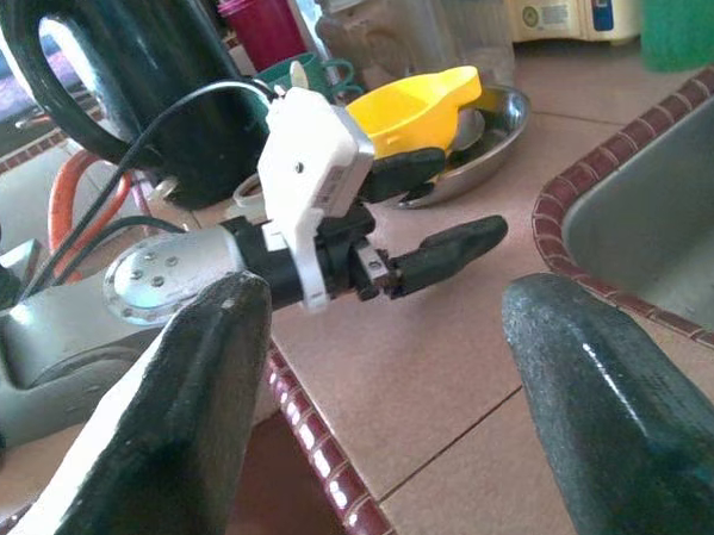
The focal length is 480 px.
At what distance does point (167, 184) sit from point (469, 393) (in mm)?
403

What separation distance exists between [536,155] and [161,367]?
333 mm

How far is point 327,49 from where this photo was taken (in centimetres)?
50.8

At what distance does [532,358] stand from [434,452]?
128 mm

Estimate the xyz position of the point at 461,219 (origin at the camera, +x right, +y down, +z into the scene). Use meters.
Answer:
(0.069, -0.032, 0.318)

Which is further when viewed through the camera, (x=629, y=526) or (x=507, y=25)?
(x=507, y=25)

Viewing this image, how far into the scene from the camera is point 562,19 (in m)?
0.421

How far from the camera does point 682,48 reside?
349 mm

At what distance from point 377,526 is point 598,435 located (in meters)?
0.145

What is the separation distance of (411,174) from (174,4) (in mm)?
320

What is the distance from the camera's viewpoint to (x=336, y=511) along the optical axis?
0.203 m

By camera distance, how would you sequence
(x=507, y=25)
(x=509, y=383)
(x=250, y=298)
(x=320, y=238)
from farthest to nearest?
(x=507, y=25) > (x=320, y=238) > (x=509, y=383) > (x=250, y=298)

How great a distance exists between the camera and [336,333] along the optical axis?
0.281 meters

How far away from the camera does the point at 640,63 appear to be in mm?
388

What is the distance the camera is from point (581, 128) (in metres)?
0.351

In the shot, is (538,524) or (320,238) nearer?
(538,524)

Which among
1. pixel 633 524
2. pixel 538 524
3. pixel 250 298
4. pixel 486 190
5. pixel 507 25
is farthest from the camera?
pixel 507 25

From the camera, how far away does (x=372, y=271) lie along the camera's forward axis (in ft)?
0.769

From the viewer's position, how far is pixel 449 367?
23.0 centimetres

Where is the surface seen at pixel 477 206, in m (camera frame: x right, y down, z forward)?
(0.081, -0.041, 0.323)

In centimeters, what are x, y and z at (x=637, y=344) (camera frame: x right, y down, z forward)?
(4.0, 1.1, 6.9)

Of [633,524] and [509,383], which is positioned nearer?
[633,524]

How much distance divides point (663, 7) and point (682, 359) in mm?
282
